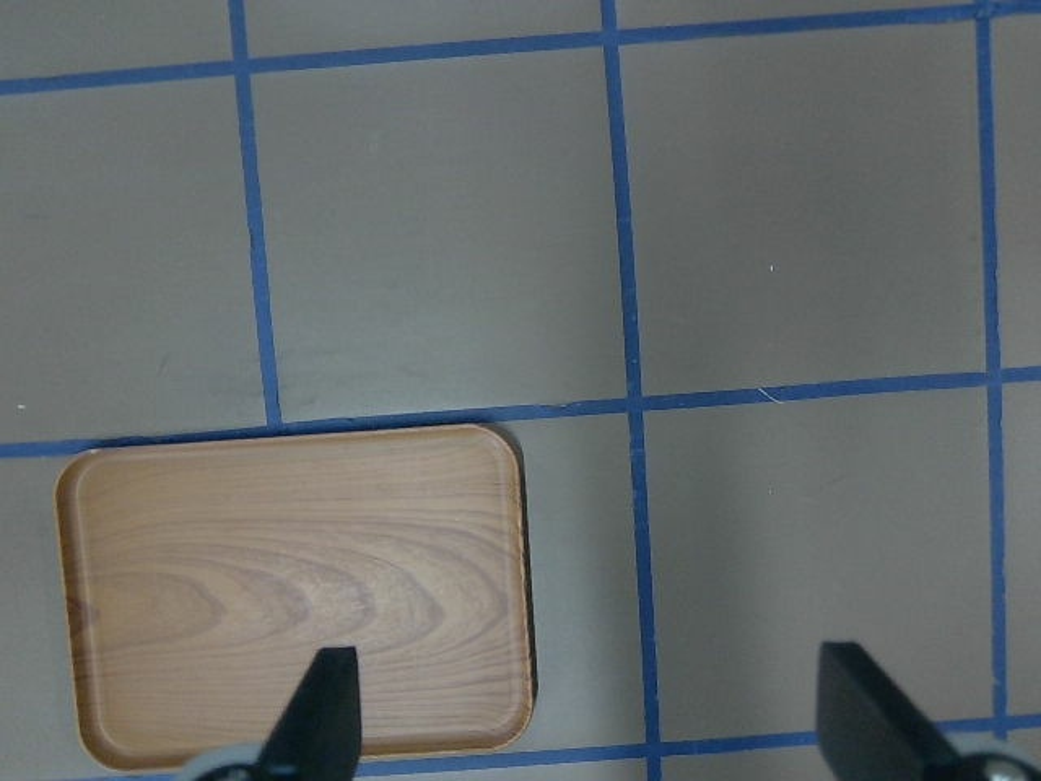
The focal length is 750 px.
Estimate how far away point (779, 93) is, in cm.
49.7
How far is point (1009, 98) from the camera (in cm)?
49.8
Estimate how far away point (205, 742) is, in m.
0.521
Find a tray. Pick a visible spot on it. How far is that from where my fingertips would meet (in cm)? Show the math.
Where the fingertips would meet: pixel (583, 664), depth ≈ 16.0 cm
Tray: pixel (222, 560), depth ≈ 51.2 cm
Forward = object depth - fingertip depth = 51.2 - 16.0 = 35.2 cm
Right of the fingertips ≈ -21.8 cm
Down from the fingertips ≈ 5.6 cm
Total distance = sqrt(forward^2 + right^2 + down^2) = sqrt(35.2^2 + (-21.8)^2 + 5.6^2) = 41.8 cm
